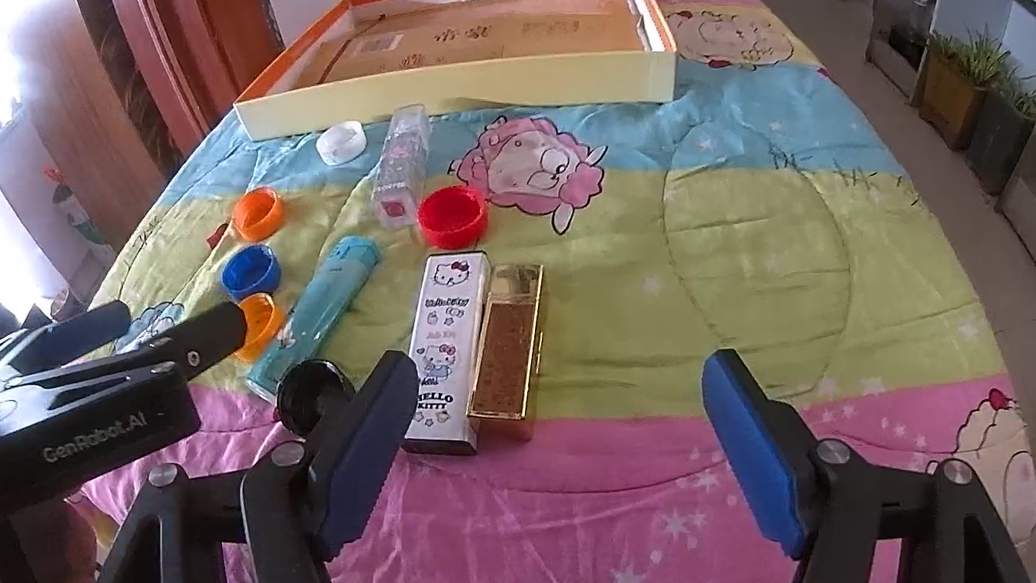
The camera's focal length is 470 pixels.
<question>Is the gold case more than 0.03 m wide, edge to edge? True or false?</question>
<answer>False</answer>
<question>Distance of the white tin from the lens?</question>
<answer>Looking through the camera, the white tin is about 0.152 m away.</answer>
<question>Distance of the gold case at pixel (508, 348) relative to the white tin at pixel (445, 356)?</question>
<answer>Straight-line distance, the white tin to the gold case: 0.023 m.</answer>
